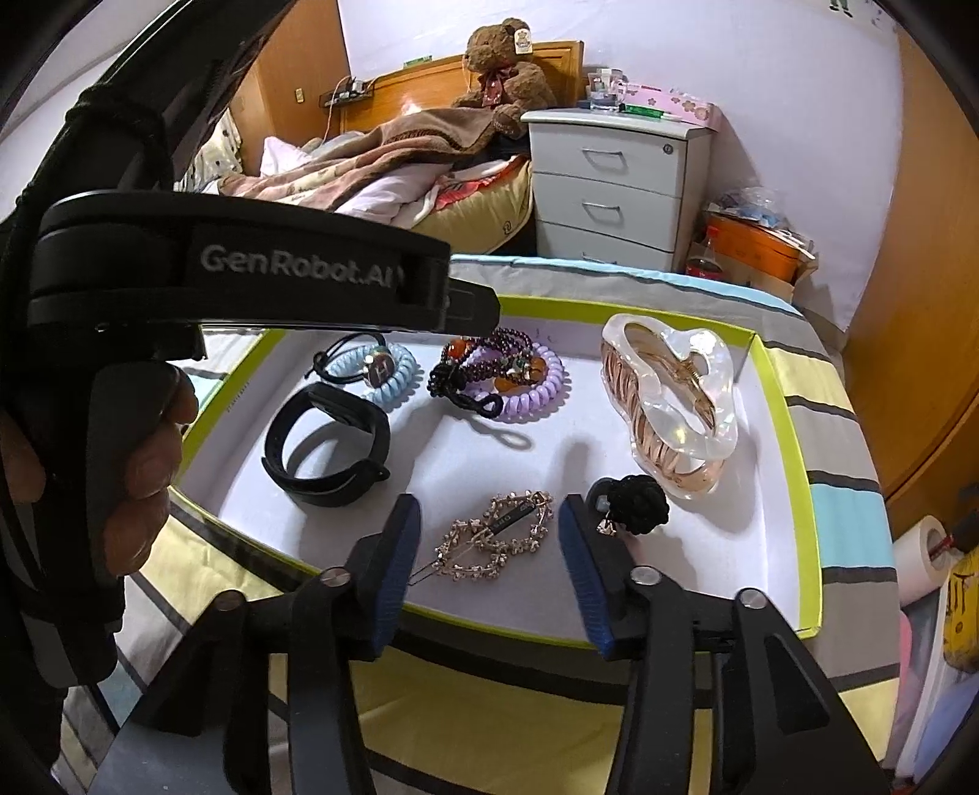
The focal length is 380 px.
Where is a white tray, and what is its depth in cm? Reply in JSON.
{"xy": [703, 550], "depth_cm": 12.3}
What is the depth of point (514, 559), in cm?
13.1
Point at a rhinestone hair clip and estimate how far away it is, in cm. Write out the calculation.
Position in the image: (499, 540)
Edge pixels: (468, 519), (500, 572)
Span in the image = √((500 - 468)² + (572 - 519)²) = 62 px
Actual span ≈ 2.3 cm
Depth = focal length × actual span / span in the image = 380 × 2.3 / 62 = 14.1 cm
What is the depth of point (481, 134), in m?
0.835
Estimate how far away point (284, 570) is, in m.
0.135
